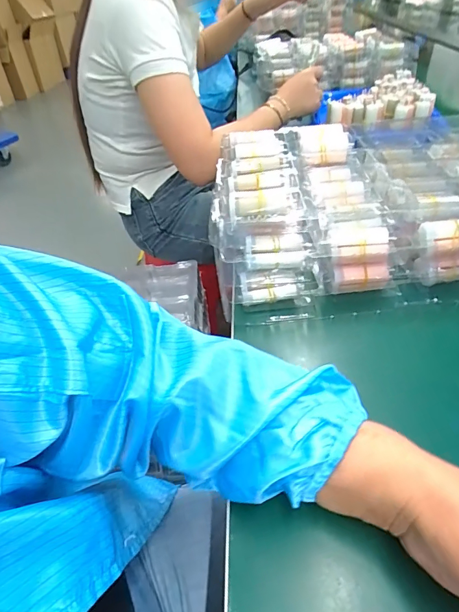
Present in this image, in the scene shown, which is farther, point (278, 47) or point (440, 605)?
point (278, 47)

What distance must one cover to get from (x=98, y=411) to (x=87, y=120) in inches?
29.76

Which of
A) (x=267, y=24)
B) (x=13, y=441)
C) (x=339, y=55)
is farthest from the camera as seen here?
(x=267, y=24)

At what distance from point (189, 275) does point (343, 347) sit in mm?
423

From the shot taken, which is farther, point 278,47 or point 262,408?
point 278,47

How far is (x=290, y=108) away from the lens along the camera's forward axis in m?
0.773

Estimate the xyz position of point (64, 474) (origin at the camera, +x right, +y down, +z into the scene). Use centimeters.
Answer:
(-10.9, 11.1, 25.1)

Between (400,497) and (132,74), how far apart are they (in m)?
0.729

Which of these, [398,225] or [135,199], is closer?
[398,225]

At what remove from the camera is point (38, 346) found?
0.700 ft

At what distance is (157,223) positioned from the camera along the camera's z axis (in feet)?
2.971

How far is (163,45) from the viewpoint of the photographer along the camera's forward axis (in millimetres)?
635

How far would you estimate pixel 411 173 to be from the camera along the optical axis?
492 mm

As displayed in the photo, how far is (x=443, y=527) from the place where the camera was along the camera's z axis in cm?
19.0

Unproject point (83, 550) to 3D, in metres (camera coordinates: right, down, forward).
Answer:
(-0.083, 0.139, 0.217)

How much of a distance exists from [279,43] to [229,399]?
1182 mm

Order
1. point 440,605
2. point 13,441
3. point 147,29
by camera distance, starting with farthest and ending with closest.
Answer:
1. point 147,29
2. point 440,605
3. point 13,441

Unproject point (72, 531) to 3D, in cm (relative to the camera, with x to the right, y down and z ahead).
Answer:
(-8.7, 12.6, 21.3)

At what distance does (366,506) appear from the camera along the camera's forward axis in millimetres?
227

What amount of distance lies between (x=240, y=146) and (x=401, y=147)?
0.814 ft

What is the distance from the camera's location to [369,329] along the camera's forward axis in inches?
16.49

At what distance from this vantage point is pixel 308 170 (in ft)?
1.618

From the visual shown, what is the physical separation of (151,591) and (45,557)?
0.631ft
